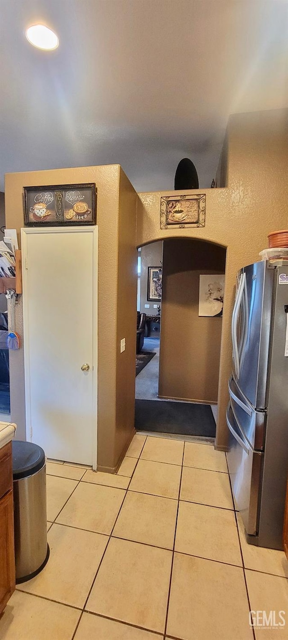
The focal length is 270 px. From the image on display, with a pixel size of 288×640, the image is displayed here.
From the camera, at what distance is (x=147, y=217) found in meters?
2.73

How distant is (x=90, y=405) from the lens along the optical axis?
2.41 metres

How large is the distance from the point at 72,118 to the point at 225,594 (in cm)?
378

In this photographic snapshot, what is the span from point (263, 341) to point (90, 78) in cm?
233

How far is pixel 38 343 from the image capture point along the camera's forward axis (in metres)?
2.49

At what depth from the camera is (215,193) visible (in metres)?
2.56

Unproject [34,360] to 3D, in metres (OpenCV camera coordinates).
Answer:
(-1.03, 0.38, 2.52)

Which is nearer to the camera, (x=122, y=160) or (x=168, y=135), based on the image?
(x=168, y=135)

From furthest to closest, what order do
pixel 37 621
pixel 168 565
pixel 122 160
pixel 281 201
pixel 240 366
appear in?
pixel 122 160
pixel 281 201
pixel 240 366
pixel 168 565
pixel 37 621

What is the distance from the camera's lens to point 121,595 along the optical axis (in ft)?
4.75

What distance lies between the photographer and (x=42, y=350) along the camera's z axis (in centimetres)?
248

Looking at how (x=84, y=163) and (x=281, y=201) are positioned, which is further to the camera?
(x=84, y=163)

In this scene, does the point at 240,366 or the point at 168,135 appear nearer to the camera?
the point at 240,366

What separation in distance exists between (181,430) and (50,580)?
193cm

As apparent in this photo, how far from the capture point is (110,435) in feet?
7.84

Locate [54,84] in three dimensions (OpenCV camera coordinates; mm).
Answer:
(-711, -1862, 2117)

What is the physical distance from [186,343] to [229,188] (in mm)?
2165

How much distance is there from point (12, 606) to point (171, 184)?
481 centimetres

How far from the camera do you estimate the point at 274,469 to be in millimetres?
1729

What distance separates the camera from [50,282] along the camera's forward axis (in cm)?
239

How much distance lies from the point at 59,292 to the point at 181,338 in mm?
2148

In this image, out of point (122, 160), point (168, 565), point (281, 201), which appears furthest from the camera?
point (122, 160)

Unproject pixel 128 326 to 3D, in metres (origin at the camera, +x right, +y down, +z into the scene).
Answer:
(-0.15, 0.06, 2.71)
